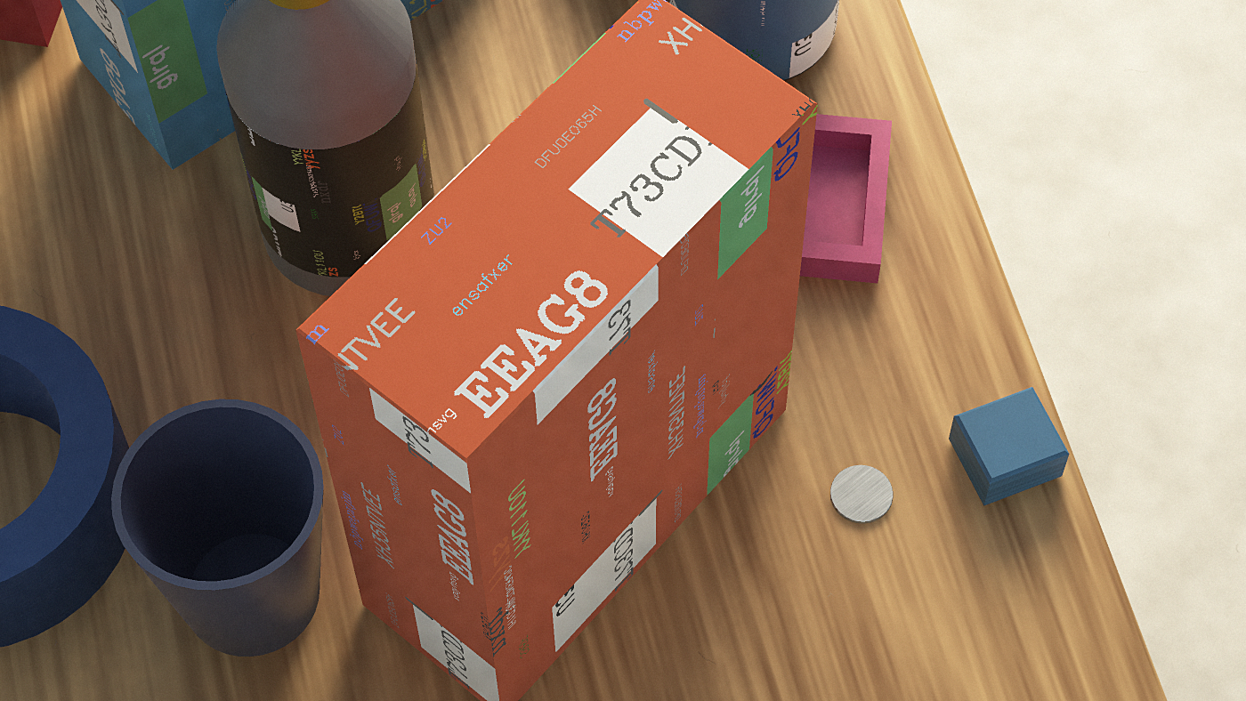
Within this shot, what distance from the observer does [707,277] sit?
77.2 centimetres

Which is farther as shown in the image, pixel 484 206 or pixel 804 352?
pixel 804 352

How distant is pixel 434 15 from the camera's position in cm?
101.8

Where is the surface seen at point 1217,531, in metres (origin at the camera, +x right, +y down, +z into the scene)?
(0.388, 0.118, 1.676)

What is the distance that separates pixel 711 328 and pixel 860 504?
13.5cm

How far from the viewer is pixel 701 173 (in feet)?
2.448

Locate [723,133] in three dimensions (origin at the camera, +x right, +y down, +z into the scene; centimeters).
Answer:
(2.9, -6.4, 75.3)

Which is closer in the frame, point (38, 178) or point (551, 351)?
point (551, 351)

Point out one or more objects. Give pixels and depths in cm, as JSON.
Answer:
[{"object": "coin", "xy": [861, 494], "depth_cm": 91.3}, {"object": "cup", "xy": [226, 521], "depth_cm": 89.6}]

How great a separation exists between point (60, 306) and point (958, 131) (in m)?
0.992

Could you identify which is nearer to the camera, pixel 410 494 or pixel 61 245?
pixel 410 494

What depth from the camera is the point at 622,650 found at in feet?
2.910

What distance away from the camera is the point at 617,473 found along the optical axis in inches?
32.10

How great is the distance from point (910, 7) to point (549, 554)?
114.2cm

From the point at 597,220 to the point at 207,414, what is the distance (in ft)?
0.581

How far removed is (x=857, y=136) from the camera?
975mm

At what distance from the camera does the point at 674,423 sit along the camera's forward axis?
832mm

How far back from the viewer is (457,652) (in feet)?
2.798
